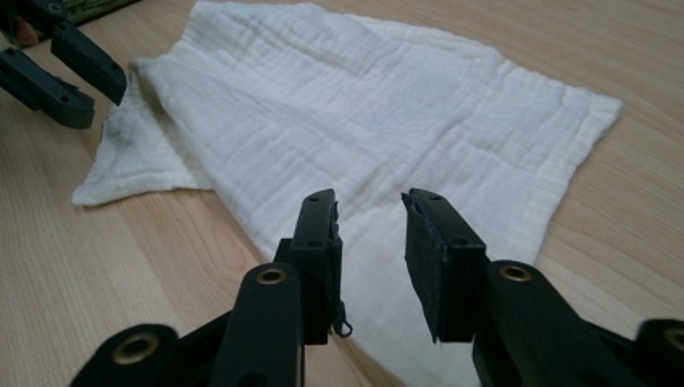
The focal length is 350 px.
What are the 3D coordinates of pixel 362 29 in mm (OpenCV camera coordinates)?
(16, -128, 273)

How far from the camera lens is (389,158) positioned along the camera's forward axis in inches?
7.74

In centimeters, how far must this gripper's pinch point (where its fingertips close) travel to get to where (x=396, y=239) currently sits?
6.1

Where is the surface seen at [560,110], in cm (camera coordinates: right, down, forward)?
(13.0, -4.9, 20.7)

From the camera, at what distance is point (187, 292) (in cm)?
16.1

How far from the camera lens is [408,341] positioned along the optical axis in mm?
142

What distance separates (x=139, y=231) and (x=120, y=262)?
0.058 ft

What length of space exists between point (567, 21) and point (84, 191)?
1.132 ft

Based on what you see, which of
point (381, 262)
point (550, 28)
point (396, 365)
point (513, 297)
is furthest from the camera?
point (550, 28)

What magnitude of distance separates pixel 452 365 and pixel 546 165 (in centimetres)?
11.6

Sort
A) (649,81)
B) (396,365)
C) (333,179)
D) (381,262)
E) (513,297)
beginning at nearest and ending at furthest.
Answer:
(513,297) → (396,365) → (381,262) → (333,179) → (649,81)

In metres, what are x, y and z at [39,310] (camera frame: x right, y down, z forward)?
(-0.140, 0.055, 0.162)

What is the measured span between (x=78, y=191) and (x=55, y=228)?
0.080ft

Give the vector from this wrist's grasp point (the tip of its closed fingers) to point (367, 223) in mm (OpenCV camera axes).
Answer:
(4, 8, 62)

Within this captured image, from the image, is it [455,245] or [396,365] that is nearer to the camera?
[455,245]

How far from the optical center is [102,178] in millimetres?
206

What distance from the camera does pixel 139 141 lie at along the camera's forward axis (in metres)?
0.22

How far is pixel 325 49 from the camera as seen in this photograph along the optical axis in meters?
0.26

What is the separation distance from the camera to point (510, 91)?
22.0 centimetres

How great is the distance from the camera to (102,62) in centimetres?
19.4

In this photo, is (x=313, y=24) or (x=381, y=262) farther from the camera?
(x=313, y=24)

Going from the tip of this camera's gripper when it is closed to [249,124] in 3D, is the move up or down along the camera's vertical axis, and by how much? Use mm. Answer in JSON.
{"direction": "up", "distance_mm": 46}

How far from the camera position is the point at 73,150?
221mm

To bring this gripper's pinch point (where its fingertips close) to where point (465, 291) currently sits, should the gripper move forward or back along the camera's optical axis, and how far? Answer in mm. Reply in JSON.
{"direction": "back", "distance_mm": 41}

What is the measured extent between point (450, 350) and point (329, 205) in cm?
9.0

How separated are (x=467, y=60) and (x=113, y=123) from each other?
0.785ft
